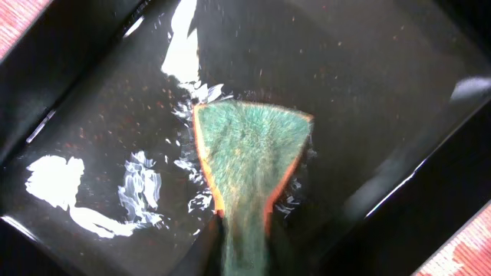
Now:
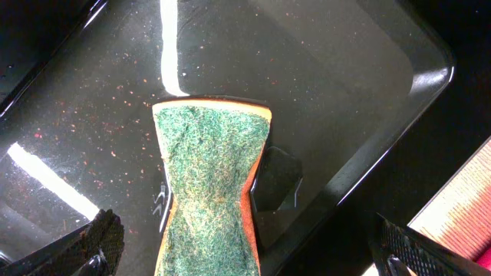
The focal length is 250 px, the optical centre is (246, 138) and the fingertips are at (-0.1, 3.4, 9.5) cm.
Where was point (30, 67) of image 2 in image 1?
[71, 79]
